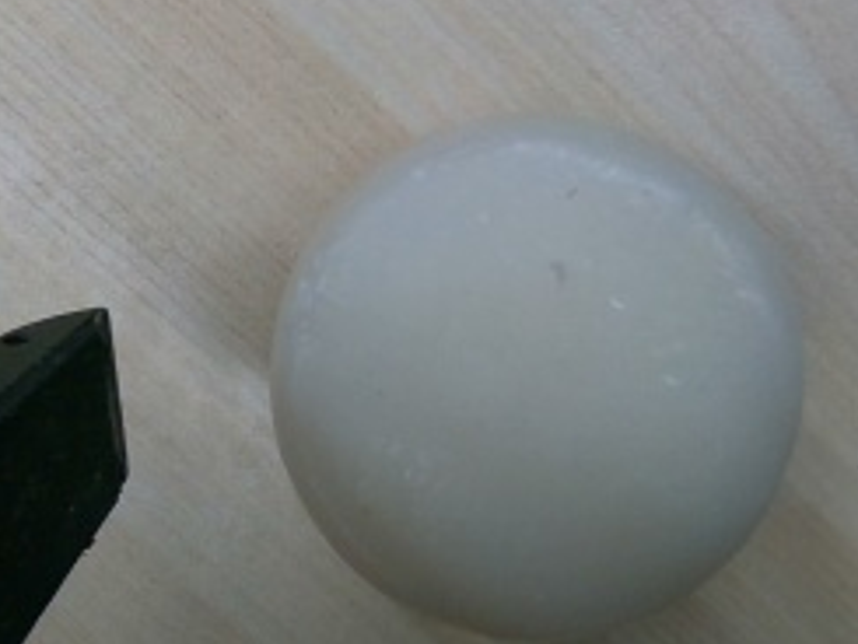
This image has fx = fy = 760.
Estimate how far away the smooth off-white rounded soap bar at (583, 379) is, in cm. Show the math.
Real size ≈ 6.4 cm
Edges: (274, 379), (800, 379)
Size in pixels = 800 − 274 = 526 px
Depth = focal length × real size ÷ size in pixels = 760 × 6.4 ÷ 526 = 9.2 cm
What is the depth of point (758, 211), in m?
0.12
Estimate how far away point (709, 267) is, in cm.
8.8
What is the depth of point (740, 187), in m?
0.12
